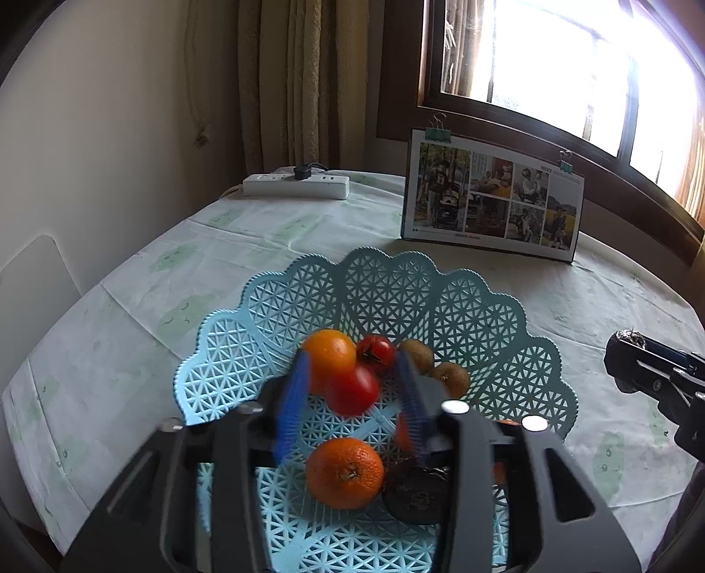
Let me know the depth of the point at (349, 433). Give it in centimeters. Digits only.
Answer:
14.7
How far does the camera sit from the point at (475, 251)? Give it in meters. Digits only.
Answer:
0.329
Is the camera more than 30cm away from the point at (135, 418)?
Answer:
no
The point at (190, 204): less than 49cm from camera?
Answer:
no
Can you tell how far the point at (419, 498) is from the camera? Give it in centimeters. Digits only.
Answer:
9.4
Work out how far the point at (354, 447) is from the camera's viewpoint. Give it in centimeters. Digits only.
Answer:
11.4
